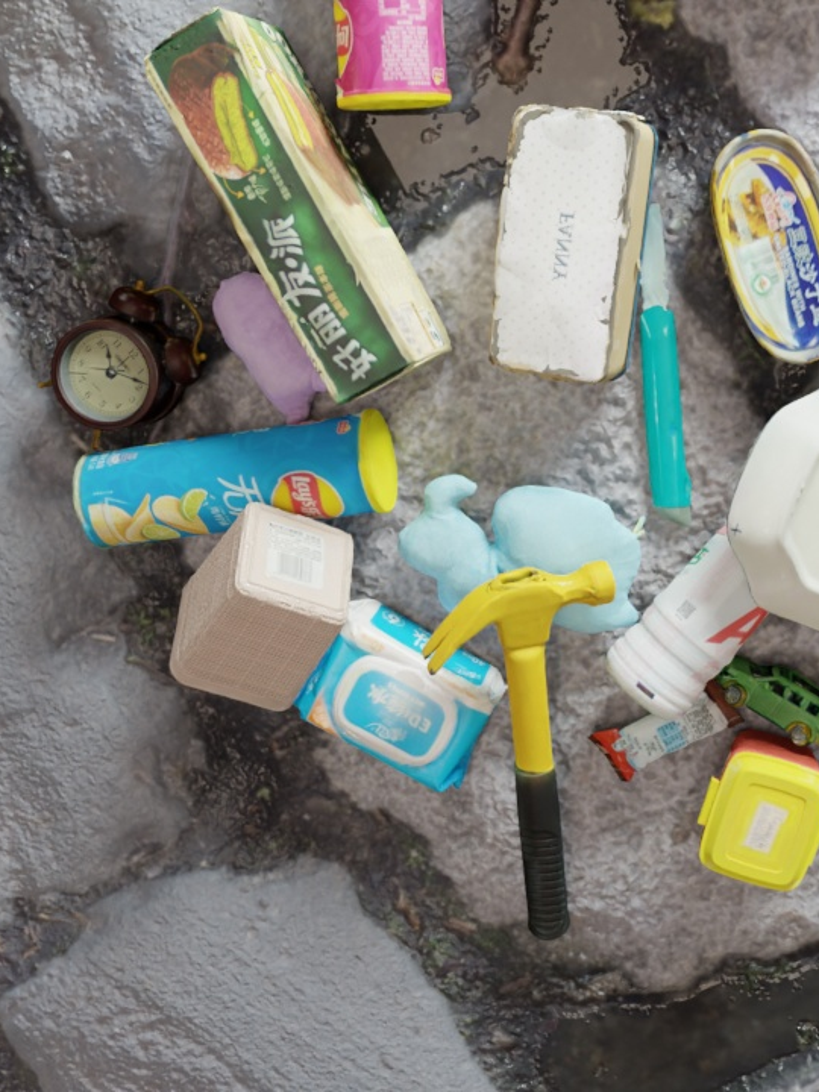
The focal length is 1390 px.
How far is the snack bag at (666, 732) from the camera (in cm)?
98.2
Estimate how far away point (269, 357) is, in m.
0.921
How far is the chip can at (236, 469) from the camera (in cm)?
95.5
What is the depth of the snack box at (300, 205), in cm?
88.0
